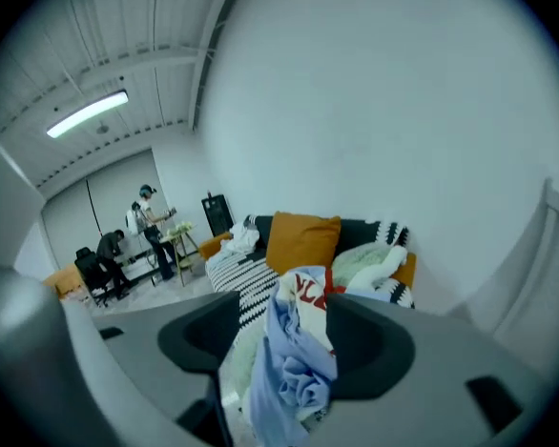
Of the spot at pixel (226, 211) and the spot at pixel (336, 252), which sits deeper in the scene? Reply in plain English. From the camera's viewpoint, the farther of the spot at pixel (226, 211) and the spot at pixel (336, 252) is the spot at pixel (226, 211).
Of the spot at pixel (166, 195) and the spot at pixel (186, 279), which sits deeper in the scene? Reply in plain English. From the camera's viewpoint, the farther of the spot at pixel (166, 195) and the spot at pixel (186, 279) is the spot at pixel (166, 195).
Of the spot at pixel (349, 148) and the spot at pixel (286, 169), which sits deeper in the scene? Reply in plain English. From the camera's viewpoint, the farther of the spot at pixel (349, 148) and the spot at pixel (286, 169) is the spot at pixel (286, 169).
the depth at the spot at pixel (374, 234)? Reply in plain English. The spot at pixel (374, 234) is at a depth of 0.456 meters.
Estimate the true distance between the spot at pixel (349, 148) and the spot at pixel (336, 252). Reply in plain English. The segment joining the spot at pixel (349, 148) and the spot at pixel (336, 252) has a length of 0.418 meters.
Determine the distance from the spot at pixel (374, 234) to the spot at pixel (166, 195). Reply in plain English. The real-world distance between the spot at pixel (374, 234) and the spot at pixel (166, 195) is approximately 3.000 meters.
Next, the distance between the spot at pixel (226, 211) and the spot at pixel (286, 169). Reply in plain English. The straight-line distance between the spot at pixel (226, 211) and the spot at pixel (286, 169) is 1.645 meters.
